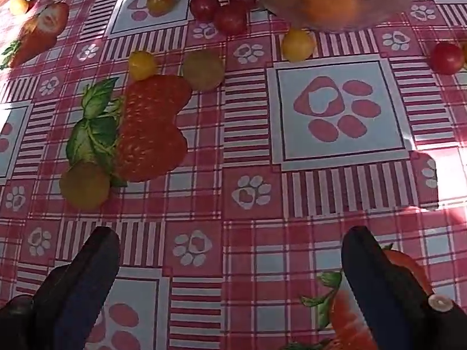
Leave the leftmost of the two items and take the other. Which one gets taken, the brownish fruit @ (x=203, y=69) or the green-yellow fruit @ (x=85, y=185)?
the brownish fruit

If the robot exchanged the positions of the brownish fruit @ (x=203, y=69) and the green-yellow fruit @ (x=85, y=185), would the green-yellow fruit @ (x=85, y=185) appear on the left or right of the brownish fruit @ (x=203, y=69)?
right

